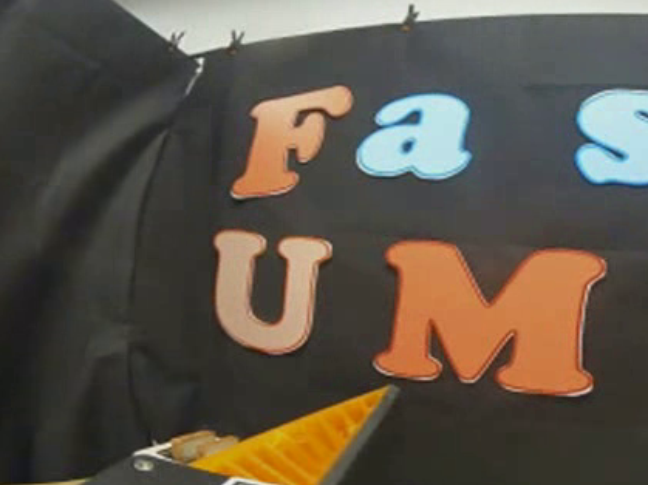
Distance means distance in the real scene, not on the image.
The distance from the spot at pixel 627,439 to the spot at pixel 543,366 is 0.177 m.
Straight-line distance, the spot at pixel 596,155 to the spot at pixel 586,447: 0.466 m.
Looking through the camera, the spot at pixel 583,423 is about 0.609 m away.
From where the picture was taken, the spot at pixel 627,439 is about 0.570 m away.
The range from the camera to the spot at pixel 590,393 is 0.611 m.
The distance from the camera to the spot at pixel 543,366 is 0.655 m.
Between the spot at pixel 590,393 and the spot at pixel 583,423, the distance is 0.051 m.
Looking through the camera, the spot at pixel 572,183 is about 0.674 m away.
